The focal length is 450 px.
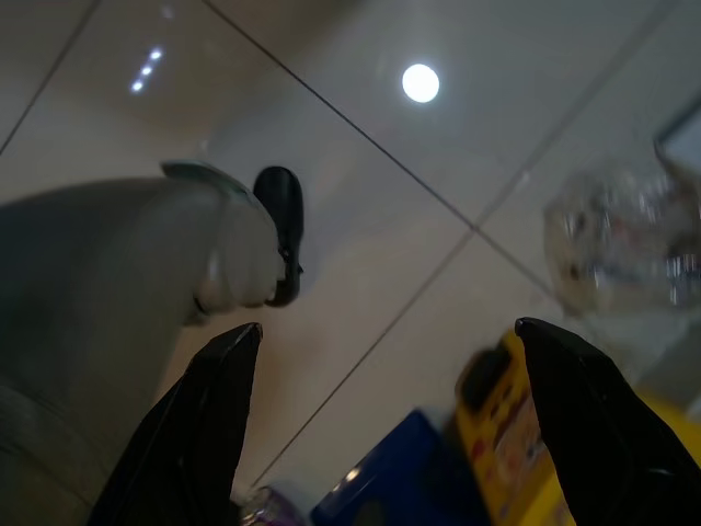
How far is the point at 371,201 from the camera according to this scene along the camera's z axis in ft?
2.03

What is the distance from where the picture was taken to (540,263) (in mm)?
629

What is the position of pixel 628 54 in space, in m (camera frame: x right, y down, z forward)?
(0.360, -0.253, 0.574)

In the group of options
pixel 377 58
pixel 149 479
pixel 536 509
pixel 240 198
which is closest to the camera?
pixel 149 479

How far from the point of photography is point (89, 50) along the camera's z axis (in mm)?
569

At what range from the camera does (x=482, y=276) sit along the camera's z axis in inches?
25.50

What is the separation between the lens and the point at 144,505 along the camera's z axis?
2.57 inches

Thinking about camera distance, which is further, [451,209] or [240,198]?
[451,209]

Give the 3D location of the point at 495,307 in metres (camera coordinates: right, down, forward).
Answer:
(0.215, 0.083, 0.653)

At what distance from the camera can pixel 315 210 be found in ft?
2.02

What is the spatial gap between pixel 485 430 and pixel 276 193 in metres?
0.42

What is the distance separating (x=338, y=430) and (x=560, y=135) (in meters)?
0.53

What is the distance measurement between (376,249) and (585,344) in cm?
53.9

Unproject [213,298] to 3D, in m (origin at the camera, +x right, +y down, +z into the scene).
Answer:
(-0.078, 0.027, 0.253)

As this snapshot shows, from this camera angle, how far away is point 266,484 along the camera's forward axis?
70.1 cm

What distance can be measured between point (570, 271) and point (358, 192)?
31.9cm

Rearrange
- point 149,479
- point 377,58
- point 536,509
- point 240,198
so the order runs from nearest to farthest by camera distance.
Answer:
point 149,479 → point 240,198 → point 536,509 → point 377,58

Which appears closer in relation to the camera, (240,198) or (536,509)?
(240,198)

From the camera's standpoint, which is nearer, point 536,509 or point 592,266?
point 536,509

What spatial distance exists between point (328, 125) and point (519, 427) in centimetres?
44.5

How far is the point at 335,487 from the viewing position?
714 mm

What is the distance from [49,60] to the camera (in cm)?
56.9

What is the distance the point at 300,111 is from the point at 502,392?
1.530ft
